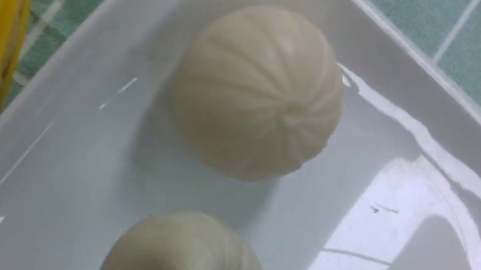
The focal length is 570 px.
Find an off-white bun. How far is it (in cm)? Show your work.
Pixel: (257, 78)
Edge pixels: (230, 14), (285, 174)
Apparent size = sqrt((285 - 230)^2 + (174 - 14)^2) = 169 px
Actual size ≈ 5.0 cm
Depth = focal length * actual size / apparent size = 570 * 5.0 / 169 = 16.9 cm
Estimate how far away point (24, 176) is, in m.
0.175
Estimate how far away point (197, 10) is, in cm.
18.0
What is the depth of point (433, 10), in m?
0.218
